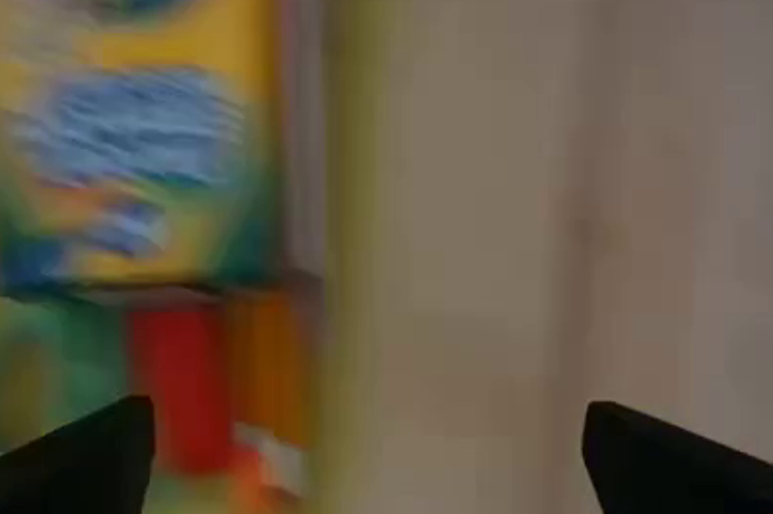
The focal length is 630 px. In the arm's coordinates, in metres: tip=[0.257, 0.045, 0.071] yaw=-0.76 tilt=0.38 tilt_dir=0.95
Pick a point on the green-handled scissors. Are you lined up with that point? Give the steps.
Green-handled scissors: at (12, 377)
Spot straight below the gripper: (375, 397)
Offset right in the image ~ -0.103 m
Offset up in the image ~ 0.007 m
Image right, in the arm's axes = (cos(yaw), sin(yaw)) = (cos(-0.76), sin(-0.76)) = (0.725, -0.689)
Image up, in the arm's axes = (-sin(yaw), cos(yaw)) = (0.689, 0.725)
Move = offset right * image right + offset up * image up = -0.103 * (0.725, -0.689) + 0.007 * (0.689, 0.725) = (-0.070, 0.076) m
New position = tip + move = (0.257, 0.045) + (-0.070, 0.076) = (0.187, 0.121) m
Length of the move = sqrt((-0.070)**2 + 0.076**2) = 0.103 m
Lined up (within 0.02 m)? 0.103 >= 0.02, so no
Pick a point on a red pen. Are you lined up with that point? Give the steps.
Red pen: at (179, 383)
Spot straight below the gripper: (375, 397)
Offset right in the image ~ -0.054 m
Offset up in the image ~ 0.006 m
Image right, in the arm's axes = (cos(yaw), sin(yaw)) = (cos(-0.76), sin(-0.76)) = (0.725, -0.689)
Image up, in the arm's axes = (-sin(yaw), cos(yaw)) = (0.689, 0.725)
Move = offset right * image right + offset up * image up = -0.054 * (0.725, -0.689) + 0.006 * (0.689, 0.725) = (-0.035, 0.042) m
New position = tip + move = (0.257, 0.045) + (-0.035, 0.042) = (0.222, 0.087) m
Length of the move = sqrt((-0.035)**2 + 0.042**2) = 0.055 m
Lined up (within 0.02 m)? 0.055 >= 0.02, so no
